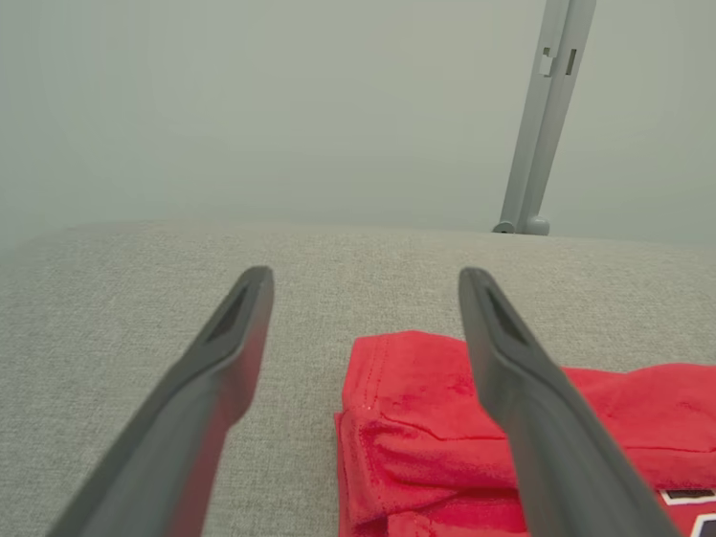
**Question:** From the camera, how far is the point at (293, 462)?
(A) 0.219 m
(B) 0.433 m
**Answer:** A

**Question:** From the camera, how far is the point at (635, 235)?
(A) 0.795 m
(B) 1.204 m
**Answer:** A

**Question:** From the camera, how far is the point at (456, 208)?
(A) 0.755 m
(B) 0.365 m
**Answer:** A

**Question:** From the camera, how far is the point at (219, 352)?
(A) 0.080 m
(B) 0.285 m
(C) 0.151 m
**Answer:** A

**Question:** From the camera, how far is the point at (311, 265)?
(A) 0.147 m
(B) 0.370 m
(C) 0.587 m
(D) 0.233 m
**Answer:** B

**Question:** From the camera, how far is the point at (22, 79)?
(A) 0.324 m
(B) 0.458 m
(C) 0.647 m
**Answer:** C

